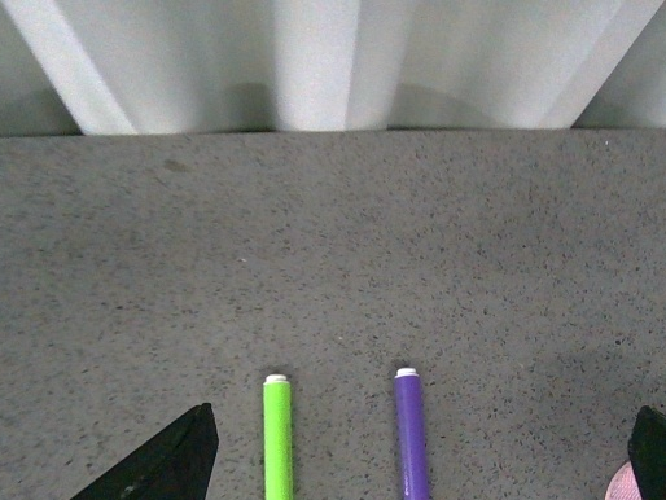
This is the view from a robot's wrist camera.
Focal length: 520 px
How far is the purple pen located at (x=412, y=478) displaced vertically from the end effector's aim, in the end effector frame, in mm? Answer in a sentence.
In the wrist camera image, the vertical offset of the purple pen located at (x=412, y=478) from the gripper's pointing line is 163 mm down.
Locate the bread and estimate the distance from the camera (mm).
This photo doesn't show any bread.
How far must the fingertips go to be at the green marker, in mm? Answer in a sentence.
The separation between the fingertips and the green marker measures 212 mm.
